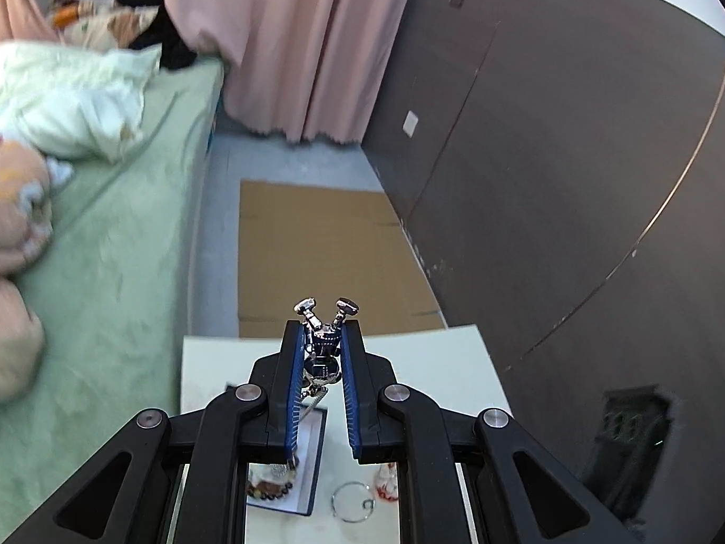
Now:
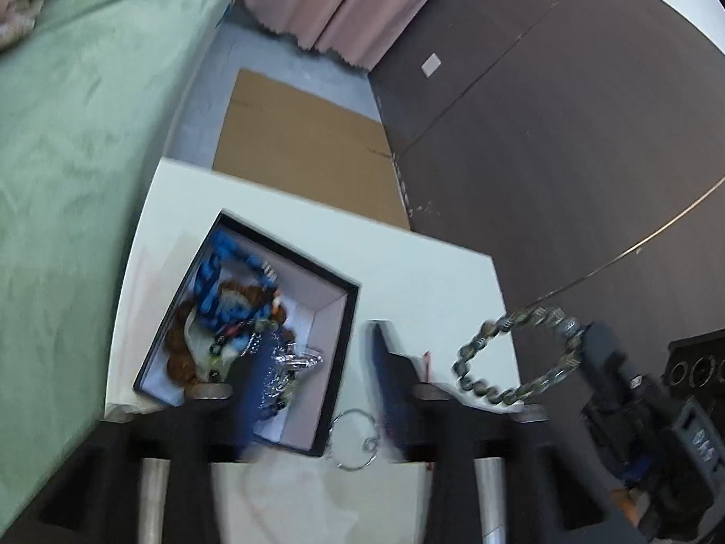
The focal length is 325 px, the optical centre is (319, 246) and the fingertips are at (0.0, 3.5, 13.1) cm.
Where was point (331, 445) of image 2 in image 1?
[335, 507]
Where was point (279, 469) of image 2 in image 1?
[300, 525]
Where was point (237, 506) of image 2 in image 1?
out of view
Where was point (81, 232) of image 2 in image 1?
[146, 399]
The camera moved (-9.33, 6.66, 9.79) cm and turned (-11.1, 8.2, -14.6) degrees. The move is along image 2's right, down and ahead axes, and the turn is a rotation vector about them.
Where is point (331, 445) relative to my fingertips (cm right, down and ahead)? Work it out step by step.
In image 1: (335, 507)
Lens distortion: too large to triangulate
Depth by eye ~ 20.5 cm
Right of the camera ~ 0.8 cm
Down from the camera ~ 14.6 cm
Offset = (right, down, depth) - fingertips = (0.8, 14.6, 20.5) - (0.0, 3.5, 13.1) = (0.8, 11.1, 7.4) cm
Between the fingers? no
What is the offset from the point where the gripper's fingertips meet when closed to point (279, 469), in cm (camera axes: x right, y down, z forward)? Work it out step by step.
In image 1: (300, 525)
Lens distortion: too large to triangulate
Depth by eye ~ 17.9 cm
Right of the camera ~ -2.7 cm
Down from the camera ~ 15.0 cm
Offset = (right, down, depth) - fingertips = (-2.7, 15.0, 17.9) - (0.0, 3.5, 13.1) = (-2.7, 11.5, 4.8) cm
Between the fingers? no
